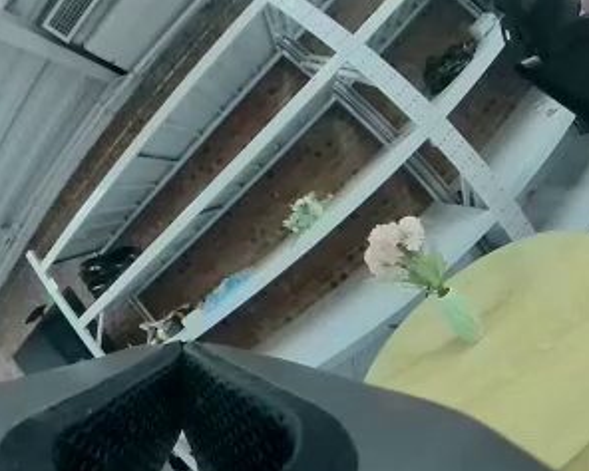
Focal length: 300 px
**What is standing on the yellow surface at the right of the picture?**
It is a pale green vase holding pale pink flowers.

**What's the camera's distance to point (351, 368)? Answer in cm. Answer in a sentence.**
It's 182 cm away.

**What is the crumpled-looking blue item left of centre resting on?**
The blue item is resting on a white shelf.

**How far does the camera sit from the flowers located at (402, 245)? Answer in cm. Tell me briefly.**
59 cm or so.

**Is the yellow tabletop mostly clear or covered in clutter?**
Mostly clear

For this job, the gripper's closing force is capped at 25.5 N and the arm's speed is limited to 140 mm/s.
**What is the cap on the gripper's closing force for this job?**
25.5 N

